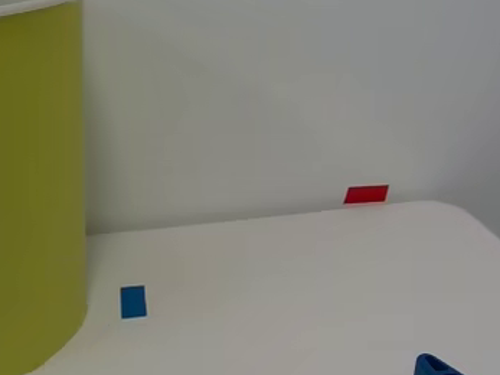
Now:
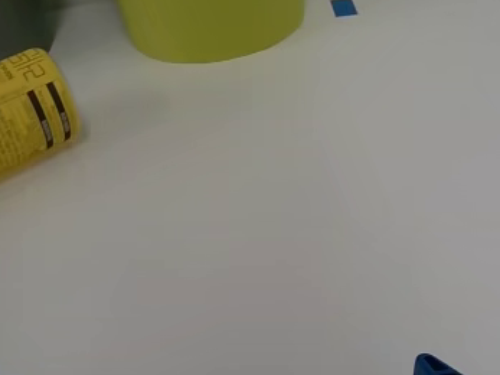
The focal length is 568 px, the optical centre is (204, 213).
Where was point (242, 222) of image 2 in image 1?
out of view
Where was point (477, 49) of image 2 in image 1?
out of view
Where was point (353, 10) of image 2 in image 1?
[143, 309]
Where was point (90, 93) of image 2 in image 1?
out of view
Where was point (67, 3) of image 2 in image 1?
out of view
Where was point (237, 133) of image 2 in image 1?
out of view
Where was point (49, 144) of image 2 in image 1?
out of view
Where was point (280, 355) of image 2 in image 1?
out of view
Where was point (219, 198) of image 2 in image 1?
out of view
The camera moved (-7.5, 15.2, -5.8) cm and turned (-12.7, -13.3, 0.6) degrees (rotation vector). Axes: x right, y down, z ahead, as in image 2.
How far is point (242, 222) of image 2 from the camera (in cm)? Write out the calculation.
In image 1: out of view, so can't triangulate
Depth by eye ≈ 31.1 cm
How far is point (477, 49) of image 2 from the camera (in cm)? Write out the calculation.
In image 1: out of view, so can't triangulate
Depth by eye ≈ 40.9 cm
